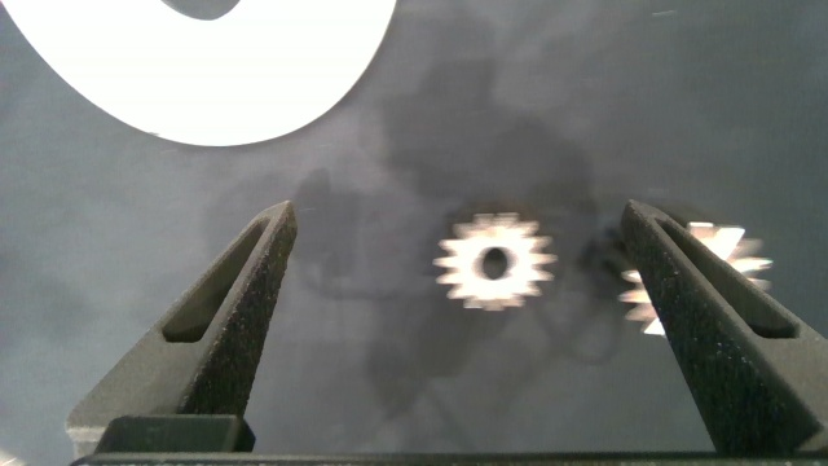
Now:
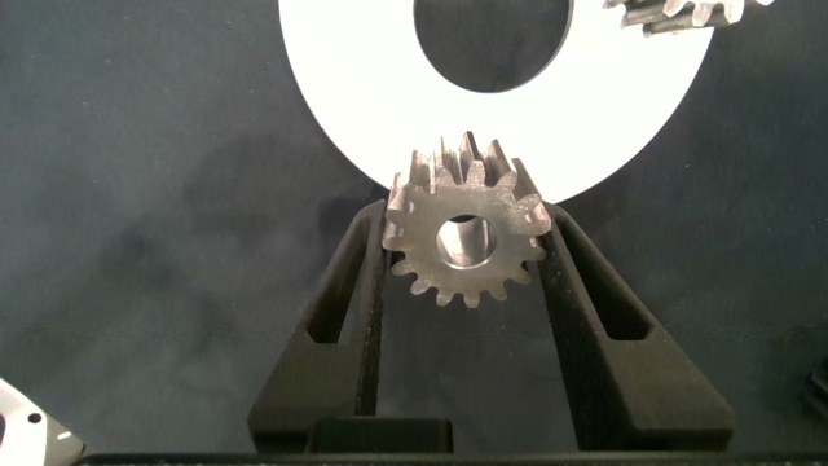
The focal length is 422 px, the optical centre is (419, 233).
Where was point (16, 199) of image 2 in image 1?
out of view
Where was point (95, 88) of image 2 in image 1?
out of view
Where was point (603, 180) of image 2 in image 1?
[357, 88]
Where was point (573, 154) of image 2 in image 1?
[314, 67]
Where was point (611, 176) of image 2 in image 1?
[363, 83]
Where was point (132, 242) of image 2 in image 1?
out of view
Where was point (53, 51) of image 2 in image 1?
out of view
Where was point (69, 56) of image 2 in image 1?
out of view
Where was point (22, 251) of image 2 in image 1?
out of view
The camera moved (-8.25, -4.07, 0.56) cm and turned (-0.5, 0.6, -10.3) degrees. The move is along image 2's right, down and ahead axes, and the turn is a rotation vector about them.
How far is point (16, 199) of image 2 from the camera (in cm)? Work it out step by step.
In image 1: out of view, so can't triangulate
Depth ≈ 18.0 cm
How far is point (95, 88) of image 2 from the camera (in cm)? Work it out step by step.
In image 1: out of view, so can't triangulate
Depth ≈ 15.9 cm
